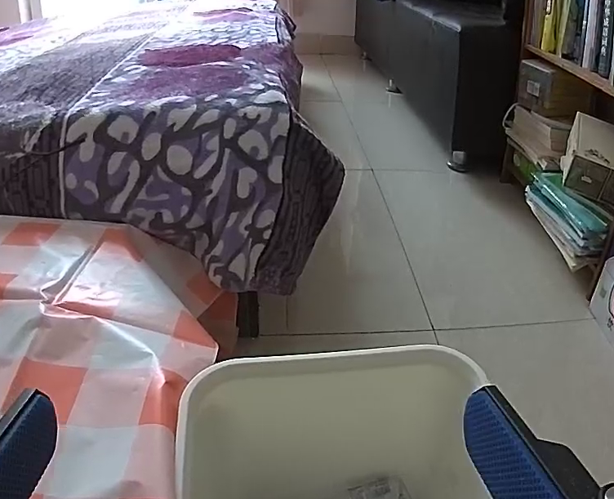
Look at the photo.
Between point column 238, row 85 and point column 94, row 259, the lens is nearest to point column 94, row 259.
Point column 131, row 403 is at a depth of three hundred eighteen millimetres.
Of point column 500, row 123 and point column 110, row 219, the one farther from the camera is point column 500, row 123.
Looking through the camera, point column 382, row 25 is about one thousand seven hundred seventy-seven millimetres away.
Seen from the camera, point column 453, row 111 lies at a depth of one thousand one hundred sixty-one millimetres.
